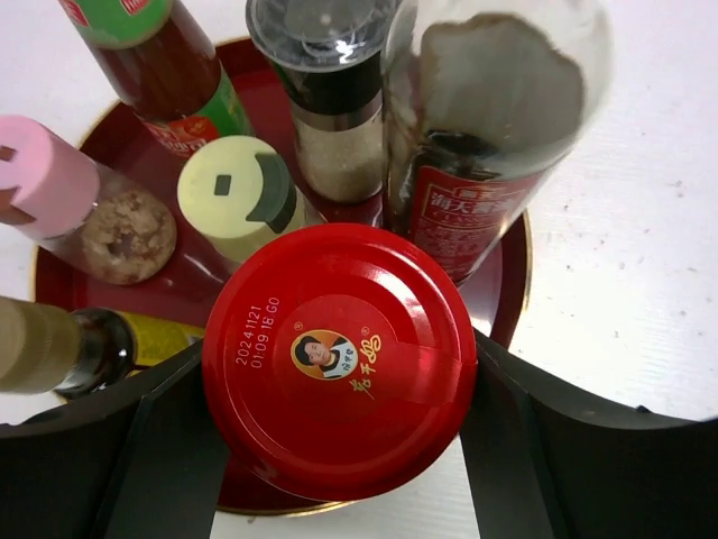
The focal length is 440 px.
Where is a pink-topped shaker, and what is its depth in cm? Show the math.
Location: (85, 213)
Edge pixels: (46, 249), (99, 164)
Apparent size = sqrt((99 - 46)^2 + (249 - 164)^2) = 100 px
Real size ≈ 5.1 cm
Distance from the camera = focal length * real size / apparent size = 440 * 5.1 / 100 = 22.4 cm
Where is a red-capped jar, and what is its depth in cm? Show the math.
Location: (340, 353)
Edge pixels: (312, 228), (366, 497)
Apparent size = sqrt((366 - 312)^2 + (497 - 228)^2) = 274 px
Real size ≈ 6.3 cm
Distance from the camera = focal length * real size / apparent size = 440 * 6.3 / 274 = 10.1 cm
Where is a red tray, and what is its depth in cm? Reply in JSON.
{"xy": [181, 294], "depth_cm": 28.2}
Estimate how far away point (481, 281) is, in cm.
27.3
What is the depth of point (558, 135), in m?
0.120
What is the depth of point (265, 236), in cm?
18.2
